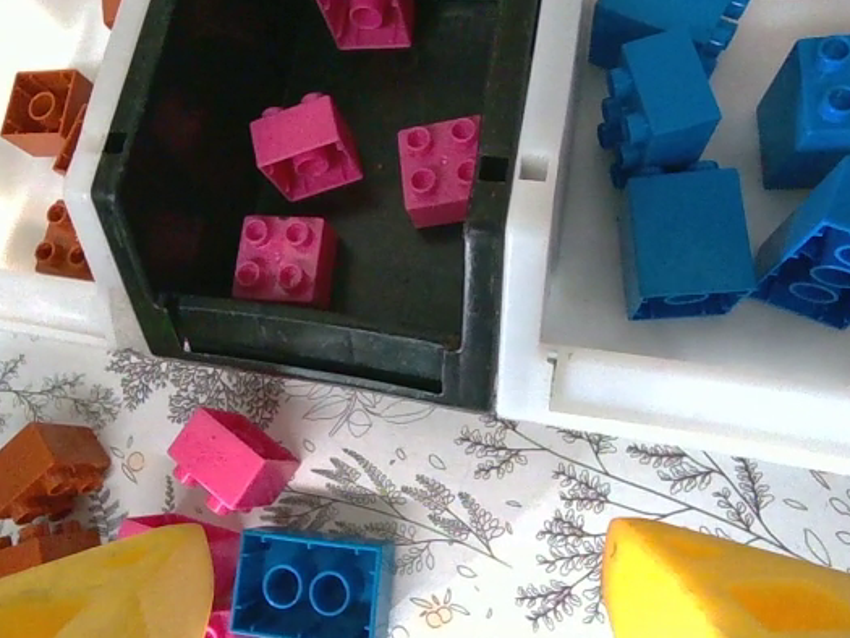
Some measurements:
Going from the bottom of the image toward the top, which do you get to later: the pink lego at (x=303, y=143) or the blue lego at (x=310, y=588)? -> the pink lego
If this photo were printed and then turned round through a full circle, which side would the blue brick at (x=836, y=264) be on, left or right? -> right
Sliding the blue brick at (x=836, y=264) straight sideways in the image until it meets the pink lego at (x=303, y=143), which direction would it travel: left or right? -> left
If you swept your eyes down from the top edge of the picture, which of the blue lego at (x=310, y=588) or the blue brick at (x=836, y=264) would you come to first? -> the blue brick
